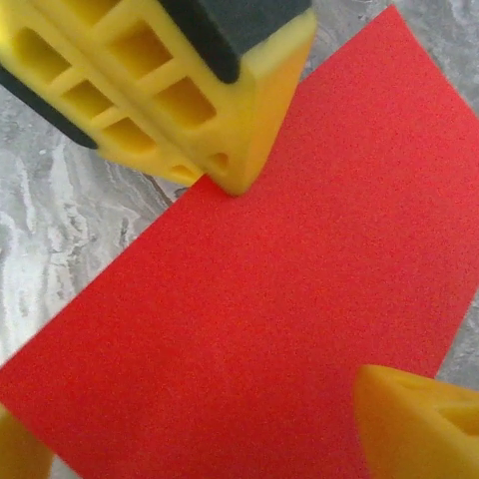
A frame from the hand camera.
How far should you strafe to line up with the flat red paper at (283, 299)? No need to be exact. It's 2 cm right.
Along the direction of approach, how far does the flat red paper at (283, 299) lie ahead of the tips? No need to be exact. Close to 1 cm.
